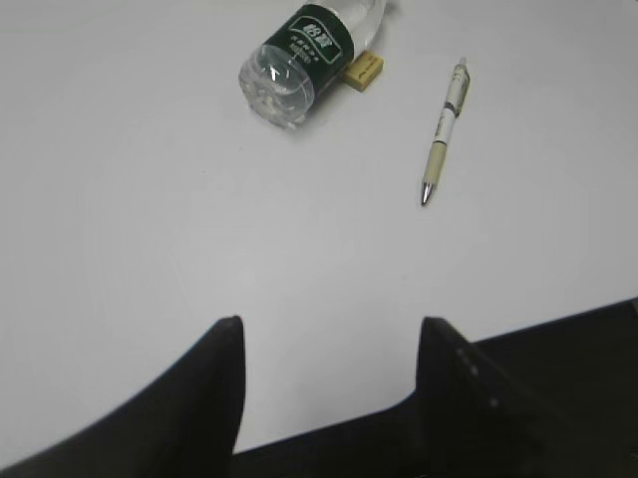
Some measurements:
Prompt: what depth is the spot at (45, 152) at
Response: 38.7 centimeters

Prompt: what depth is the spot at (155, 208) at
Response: 36.5 centimeters

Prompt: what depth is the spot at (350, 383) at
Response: 31.0 centimeters

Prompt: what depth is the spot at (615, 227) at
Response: 35.8 centimeters

